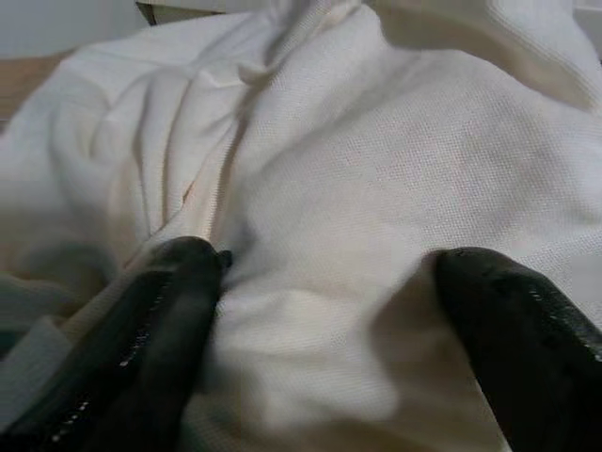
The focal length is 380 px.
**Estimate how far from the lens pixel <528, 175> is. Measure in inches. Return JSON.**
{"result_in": 3.8}

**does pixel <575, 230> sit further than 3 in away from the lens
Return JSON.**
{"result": true}

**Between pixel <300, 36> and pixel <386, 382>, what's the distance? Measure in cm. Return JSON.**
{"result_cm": 11.7}

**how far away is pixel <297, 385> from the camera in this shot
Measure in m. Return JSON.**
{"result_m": 0.080}

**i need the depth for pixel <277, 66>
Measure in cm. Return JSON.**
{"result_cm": 12.7}

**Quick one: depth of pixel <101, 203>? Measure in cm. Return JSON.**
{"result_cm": 11.5}

